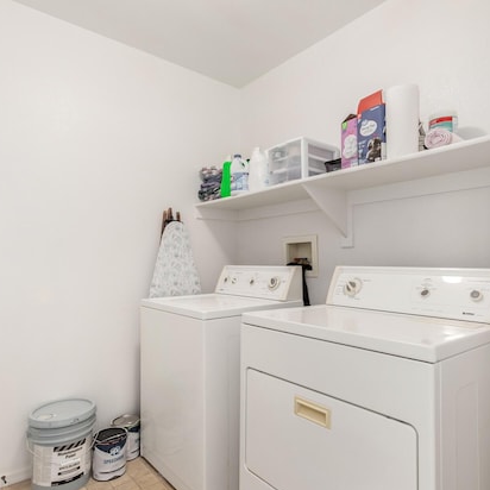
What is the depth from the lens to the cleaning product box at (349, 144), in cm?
151.0
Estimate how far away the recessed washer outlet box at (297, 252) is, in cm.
210.2
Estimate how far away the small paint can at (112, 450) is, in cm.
175.5
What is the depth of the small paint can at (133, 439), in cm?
194.3
